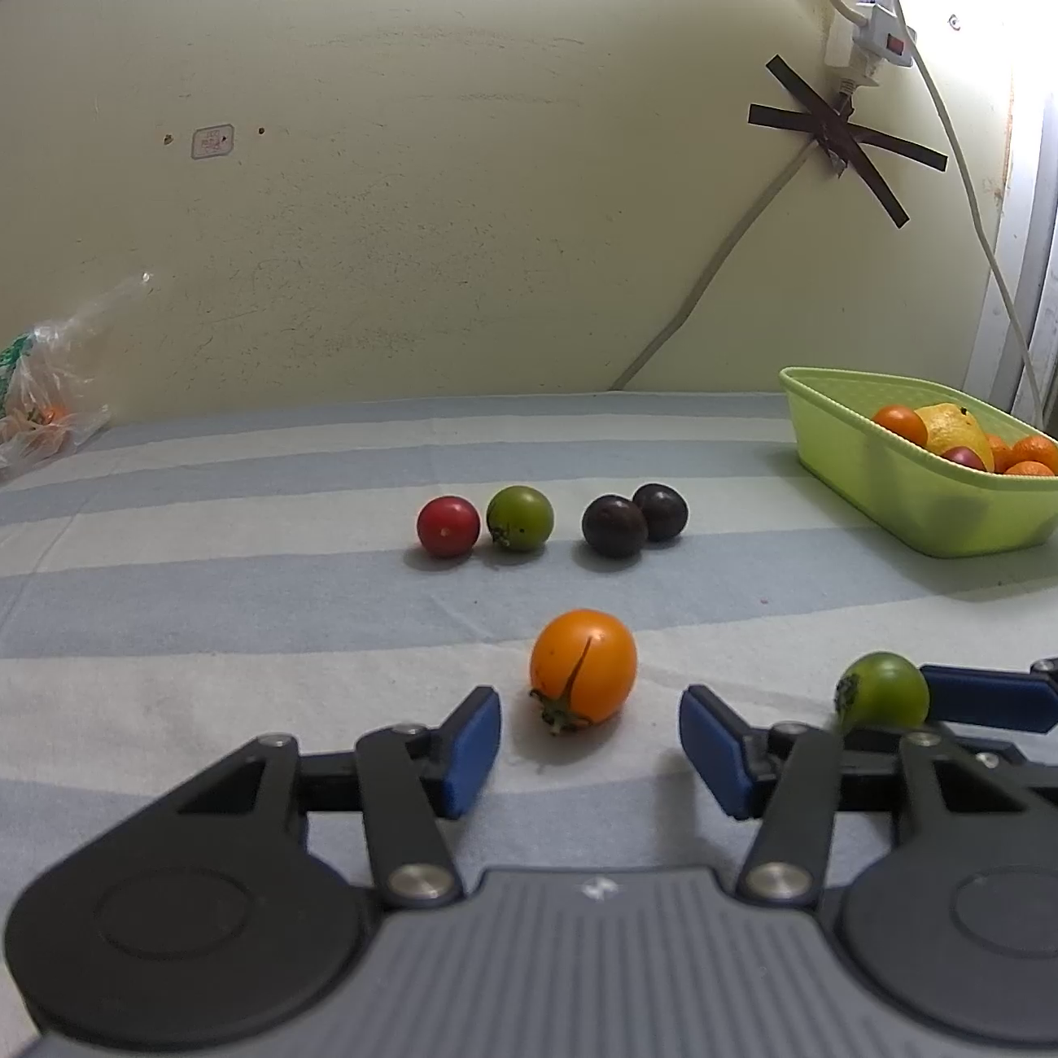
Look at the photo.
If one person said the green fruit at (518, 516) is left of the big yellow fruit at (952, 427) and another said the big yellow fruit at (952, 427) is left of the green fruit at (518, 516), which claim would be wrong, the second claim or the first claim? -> the second claim
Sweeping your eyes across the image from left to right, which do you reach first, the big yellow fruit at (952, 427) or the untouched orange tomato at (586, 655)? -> the untouched orange tomato
